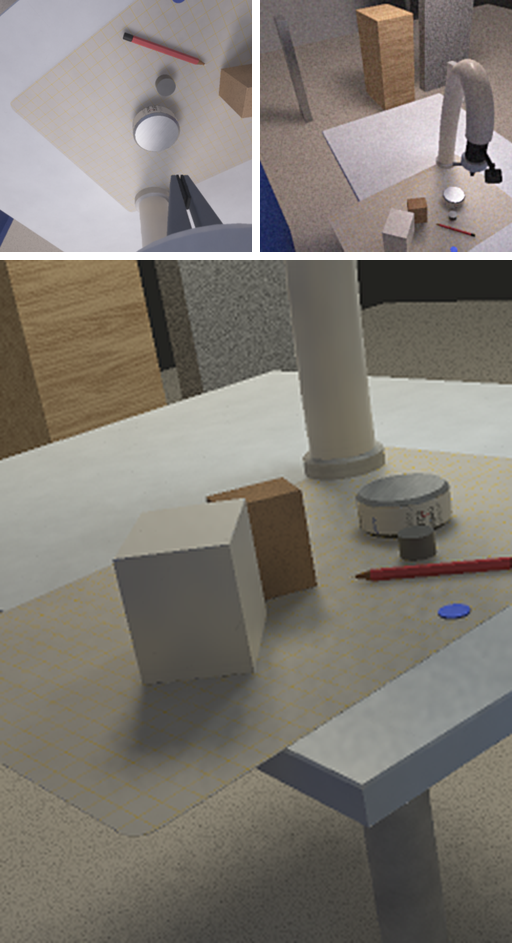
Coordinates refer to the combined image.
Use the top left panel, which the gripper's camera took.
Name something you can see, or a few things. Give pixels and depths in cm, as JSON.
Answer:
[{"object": "can", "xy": [155, 128], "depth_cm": 35.9}, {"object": "pencil", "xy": [162, 49], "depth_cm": 31.2}, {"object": "cylinder", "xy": [165, 85], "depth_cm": 33.1}]

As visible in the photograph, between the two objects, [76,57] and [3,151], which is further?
[3,151]

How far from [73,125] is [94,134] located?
0.046 m

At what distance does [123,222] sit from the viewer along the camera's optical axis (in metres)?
0.564

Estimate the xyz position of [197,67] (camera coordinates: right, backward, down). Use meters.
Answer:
(0.119, -0.338, -0.097)

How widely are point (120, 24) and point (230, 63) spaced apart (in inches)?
7.51

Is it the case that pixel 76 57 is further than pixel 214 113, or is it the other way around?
pixel 214 113

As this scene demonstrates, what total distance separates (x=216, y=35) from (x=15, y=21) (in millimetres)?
301

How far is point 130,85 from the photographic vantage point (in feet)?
1.155

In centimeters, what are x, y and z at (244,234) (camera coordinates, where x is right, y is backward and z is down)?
(2.8, -4.8, 2.6)

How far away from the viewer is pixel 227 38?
1.033ft

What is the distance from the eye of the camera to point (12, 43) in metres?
0.311

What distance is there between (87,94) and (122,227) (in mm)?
408

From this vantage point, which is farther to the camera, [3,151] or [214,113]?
[3,151]

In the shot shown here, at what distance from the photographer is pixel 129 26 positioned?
0.302m

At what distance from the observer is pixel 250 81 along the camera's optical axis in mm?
283

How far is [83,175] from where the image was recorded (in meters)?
0.466

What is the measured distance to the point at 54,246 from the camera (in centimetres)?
186.9
